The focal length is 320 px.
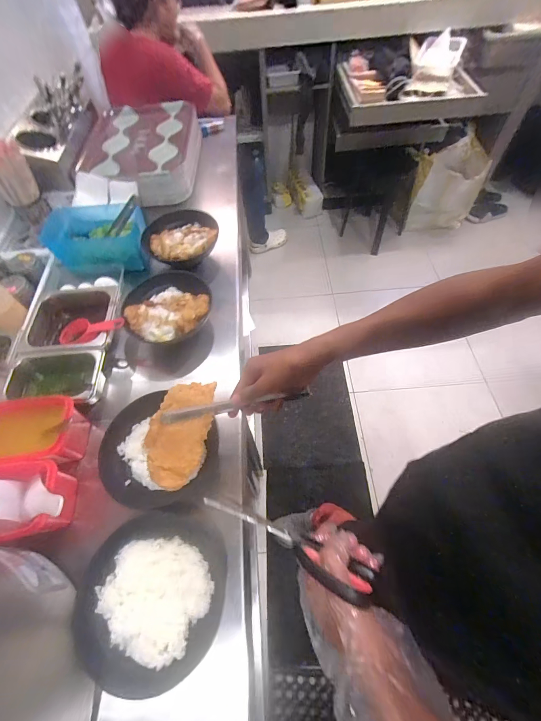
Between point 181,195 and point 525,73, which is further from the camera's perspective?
point 525,73

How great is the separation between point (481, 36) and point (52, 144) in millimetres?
1805

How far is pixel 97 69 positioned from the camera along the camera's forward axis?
1.287 m

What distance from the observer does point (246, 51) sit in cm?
148.8

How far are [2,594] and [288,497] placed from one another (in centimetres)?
92.9

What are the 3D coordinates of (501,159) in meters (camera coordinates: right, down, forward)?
(1.257, -1.095, 1.718)

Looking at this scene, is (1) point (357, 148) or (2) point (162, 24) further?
(1) point (357, 148)

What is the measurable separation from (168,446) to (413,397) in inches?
50.57

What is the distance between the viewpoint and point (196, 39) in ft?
3.785

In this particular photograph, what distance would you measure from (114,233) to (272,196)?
154.9 centimetres

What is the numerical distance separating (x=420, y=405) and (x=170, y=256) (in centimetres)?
123.9

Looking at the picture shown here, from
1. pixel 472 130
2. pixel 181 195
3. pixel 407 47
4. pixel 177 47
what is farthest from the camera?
pixel 472 130

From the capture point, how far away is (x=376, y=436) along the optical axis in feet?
4.540

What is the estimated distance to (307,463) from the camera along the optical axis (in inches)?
50.73

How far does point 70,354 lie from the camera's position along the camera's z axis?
1.955 feet

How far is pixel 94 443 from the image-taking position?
60.9 centimetres

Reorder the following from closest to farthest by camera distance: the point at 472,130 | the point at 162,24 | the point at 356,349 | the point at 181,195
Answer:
the point at 356,349, the point at 181,195, the point at 162,24, the point at 472,130

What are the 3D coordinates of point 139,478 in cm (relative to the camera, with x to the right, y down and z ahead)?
(-20.4, 18.3, 49.1)

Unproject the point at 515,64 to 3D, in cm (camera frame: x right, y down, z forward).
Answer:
(112.7, -135.9, 145.1)

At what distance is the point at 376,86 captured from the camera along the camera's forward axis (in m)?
1.334

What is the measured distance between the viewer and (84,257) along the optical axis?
0.728 meters

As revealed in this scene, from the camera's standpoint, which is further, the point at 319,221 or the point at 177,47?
the point at 319,221

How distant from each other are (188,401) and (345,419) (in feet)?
3.438
